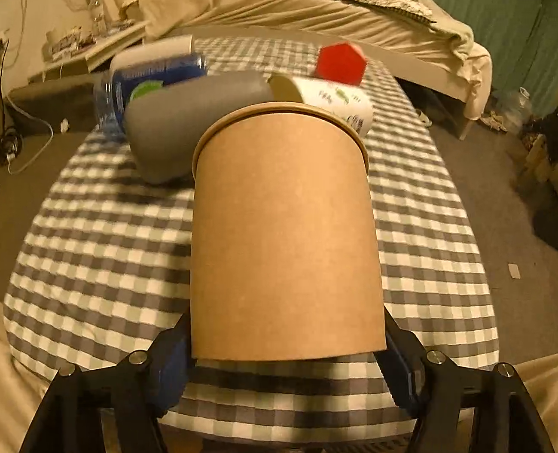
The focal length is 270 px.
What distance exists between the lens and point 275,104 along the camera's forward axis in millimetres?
94

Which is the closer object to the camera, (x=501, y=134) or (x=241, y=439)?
(x=241, y=439)

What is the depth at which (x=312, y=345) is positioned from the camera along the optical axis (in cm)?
6.8

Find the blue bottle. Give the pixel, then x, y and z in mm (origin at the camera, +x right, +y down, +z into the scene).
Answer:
(154, 80), at (-110, -130, 189)

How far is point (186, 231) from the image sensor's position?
171 mm

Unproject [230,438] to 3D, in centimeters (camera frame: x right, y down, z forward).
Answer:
(-2.6, 10.8, 10.2)

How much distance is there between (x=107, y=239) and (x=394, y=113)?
33.8 centimetres

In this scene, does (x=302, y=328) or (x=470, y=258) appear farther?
(x=470, y=258)

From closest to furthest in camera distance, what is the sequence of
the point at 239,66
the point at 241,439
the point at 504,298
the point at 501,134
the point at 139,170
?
the point at 241,439 < the point at 139,170 < the point at 239,66 < the point at 504,298 < the point at 501,134

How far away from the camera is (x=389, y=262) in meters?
0.170

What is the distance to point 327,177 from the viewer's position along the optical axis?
8.8cm

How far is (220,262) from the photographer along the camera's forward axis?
0.266 feet

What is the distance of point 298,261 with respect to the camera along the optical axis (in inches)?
3.00

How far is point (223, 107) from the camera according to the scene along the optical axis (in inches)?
6.40

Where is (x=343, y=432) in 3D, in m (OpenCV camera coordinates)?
(0.034, 0.109, 0.106)

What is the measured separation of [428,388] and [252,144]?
0.101m

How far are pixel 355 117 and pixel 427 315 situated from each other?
0.161 m

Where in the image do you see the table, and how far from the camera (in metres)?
(124, 243), 0.160 metres

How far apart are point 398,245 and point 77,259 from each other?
233 millimetres
